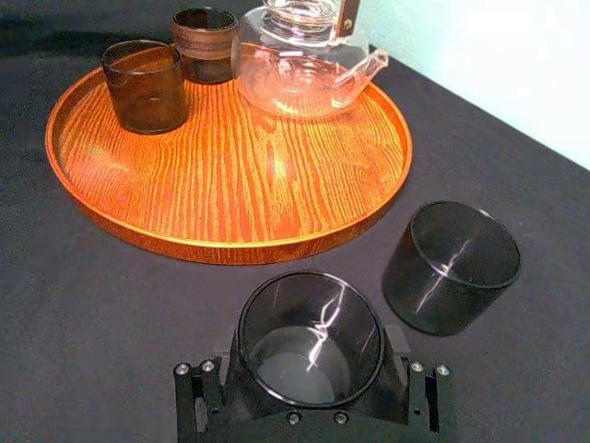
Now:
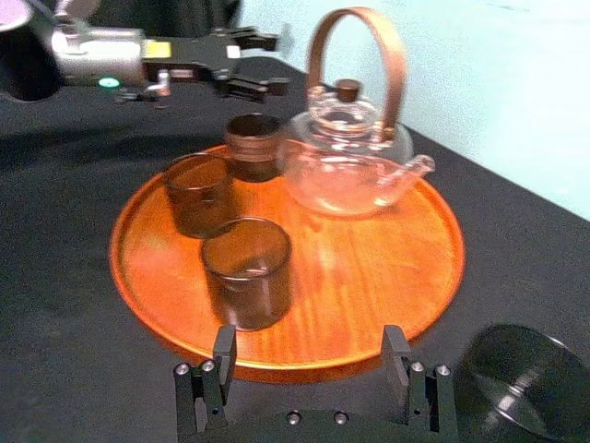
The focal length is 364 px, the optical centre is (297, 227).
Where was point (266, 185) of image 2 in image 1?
[219, 88]
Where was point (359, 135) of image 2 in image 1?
[317, 29]
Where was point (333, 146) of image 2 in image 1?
[289, 39]
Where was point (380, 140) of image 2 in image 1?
[337, 35]
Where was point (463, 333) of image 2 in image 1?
[406, 224]
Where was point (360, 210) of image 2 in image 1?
[315, 113]
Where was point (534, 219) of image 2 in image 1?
[480, 131]
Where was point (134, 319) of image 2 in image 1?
[76, 207]
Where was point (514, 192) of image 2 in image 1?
[465, 107]
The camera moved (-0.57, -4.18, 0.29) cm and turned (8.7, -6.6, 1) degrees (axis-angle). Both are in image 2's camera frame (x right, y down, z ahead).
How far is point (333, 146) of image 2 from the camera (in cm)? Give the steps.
Same point in image 1: (289, 39)
Lens distortion: small
Without the rotation = (289, 39) rotated by (-8.7, 6.6, -1) degrees = (328, 104)
Shift in y = 104 - 146 = -42 px
Pixels from centre = 104 - 227 = -123 px
Depth = (focal length * move down - pixels from centre * move ahead) / shift = (364 * (-4.18) - (-123) * 0.29) / (-42) = (-1521.52 - (-35.67)) / (-42) = -1485.85 / (-42) = 35.4 cm
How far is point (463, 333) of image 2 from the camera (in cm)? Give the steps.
Same point in image 1: (406, 224)
Lens distortion: small
Without the rotation = (406, 224) rotated by (-8.7, 6.6, -1) degrees = (455, 278)
Shift in y = 278 - 333 = -55 px
Pixels from centre = 278 - 227 = 51 px
Depth = (focal length * move down - pixels from centre * move ahead) / shift = (364 * (-4.18) - 51 * 0.29) / (-55) = (-1521.52 - 14.79) / (-55) = -1536.31 / (-55) = 27.9 cm
